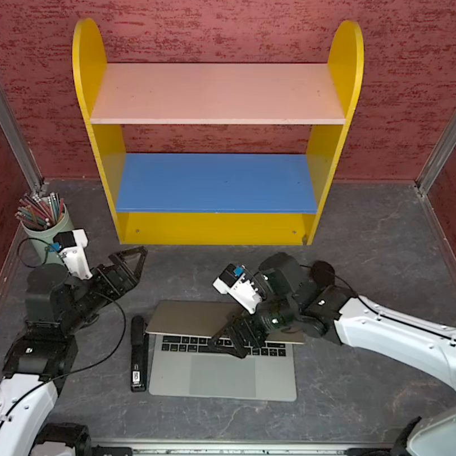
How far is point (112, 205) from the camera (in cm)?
96.5
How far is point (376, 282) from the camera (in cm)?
102.7
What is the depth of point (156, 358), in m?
0.89
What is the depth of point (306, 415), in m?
0.82
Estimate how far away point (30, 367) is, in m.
0.55
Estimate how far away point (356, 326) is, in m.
0.57
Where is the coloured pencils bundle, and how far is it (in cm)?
(41, 211), 98.5 cm
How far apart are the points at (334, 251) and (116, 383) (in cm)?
62.6
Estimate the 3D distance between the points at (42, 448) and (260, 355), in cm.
45.2
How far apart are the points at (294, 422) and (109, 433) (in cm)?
36.7
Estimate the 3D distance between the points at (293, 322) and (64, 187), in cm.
84.9
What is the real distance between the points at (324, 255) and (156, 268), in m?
0.44
